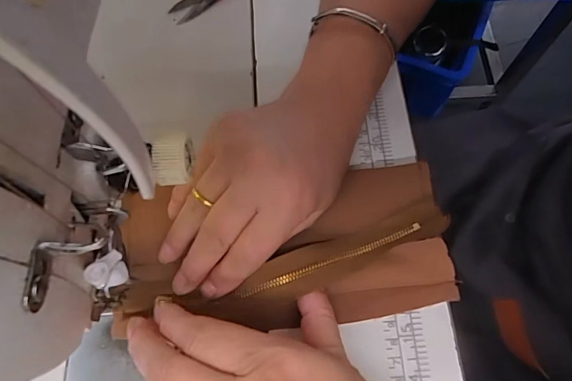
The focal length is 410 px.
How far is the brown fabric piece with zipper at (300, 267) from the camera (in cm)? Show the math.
Opposite edges: (113, 316), (456, 282)
Physical span: about 22.0 cm
Apparent span = sqrt((456 - 113)^2 + (316 - 282)^2) = 345 px
Depth = focal length * physical span / apparent span = 410 * 22.0 / 345 = 26.1 cm
